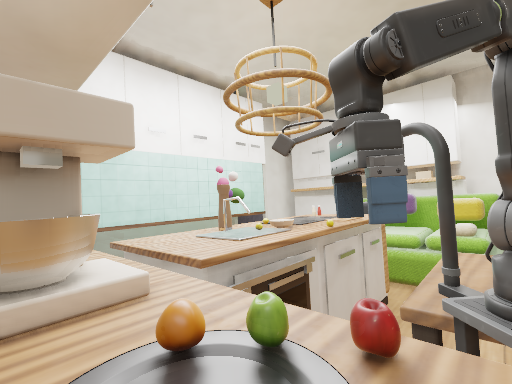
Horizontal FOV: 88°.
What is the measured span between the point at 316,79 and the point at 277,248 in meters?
1.20

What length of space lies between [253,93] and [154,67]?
1697mm

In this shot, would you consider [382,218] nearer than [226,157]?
Yes

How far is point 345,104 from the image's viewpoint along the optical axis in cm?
33.7

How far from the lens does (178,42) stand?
2.83 metres

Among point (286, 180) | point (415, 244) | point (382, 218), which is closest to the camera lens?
point (382, 218)

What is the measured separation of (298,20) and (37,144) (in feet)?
8.89

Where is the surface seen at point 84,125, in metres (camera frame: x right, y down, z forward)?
(-0.381, -0.148, 0.587)

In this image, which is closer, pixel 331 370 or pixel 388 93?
pixel 331 370

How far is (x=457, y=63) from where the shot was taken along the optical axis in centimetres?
365.1

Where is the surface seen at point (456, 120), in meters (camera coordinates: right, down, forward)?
(2.832, -1.010, 3.738)

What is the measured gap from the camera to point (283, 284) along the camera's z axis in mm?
1408

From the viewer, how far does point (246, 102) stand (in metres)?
4.11

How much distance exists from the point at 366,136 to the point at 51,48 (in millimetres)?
1063

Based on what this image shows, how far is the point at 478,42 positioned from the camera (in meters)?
0.34

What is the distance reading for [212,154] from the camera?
3557mm

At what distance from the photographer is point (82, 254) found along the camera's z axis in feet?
1.86

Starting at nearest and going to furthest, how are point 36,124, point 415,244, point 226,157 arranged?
point 36,124, point 415,244, point 226,157

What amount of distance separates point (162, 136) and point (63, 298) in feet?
9.10

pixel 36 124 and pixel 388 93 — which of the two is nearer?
pixel 36 124

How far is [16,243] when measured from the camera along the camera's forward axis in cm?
46.7

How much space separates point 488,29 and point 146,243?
161.0cm

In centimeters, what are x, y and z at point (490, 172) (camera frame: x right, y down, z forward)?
(328.5, -27.3, 370.8)
